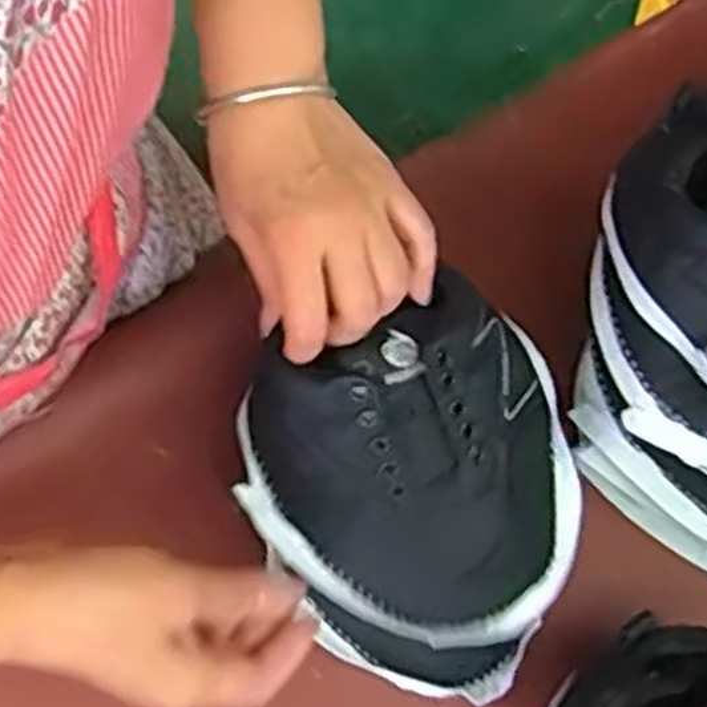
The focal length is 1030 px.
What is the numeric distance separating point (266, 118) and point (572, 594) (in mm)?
337

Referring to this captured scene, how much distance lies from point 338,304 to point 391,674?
21.3cm

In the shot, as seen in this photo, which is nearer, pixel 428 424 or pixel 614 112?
pixel 428 424

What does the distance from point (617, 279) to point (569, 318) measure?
0.638ft

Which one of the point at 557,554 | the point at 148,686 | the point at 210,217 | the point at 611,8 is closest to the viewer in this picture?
the point at 148,686

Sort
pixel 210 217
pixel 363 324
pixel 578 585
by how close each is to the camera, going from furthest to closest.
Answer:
pixel 210 217 → pixel 578 585 → pixel 363 324

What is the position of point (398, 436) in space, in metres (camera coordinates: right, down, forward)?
(0.022, 0.041, 0.516)

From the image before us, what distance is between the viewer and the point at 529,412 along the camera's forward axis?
1.797ft

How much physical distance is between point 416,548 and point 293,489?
7.0cm

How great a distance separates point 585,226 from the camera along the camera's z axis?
0.724 metres

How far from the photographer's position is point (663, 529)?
0.607 meters

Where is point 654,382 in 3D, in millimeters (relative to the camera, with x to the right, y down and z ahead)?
(156, 15, 538)

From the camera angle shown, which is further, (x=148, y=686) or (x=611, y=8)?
(x=611, y=8)

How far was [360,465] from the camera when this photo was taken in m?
0.522

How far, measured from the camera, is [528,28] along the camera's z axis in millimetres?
1557

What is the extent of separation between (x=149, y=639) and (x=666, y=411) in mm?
284

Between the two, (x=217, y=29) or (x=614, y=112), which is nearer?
(x=217, y=29)

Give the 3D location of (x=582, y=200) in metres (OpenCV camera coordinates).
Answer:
(0.162, -0.108, 0.727)

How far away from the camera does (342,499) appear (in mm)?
530

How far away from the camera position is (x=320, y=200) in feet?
1.523

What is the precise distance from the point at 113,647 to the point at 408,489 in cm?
16.5

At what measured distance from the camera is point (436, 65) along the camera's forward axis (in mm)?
1553

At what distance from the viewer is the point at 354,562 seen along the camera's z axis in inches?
21.36
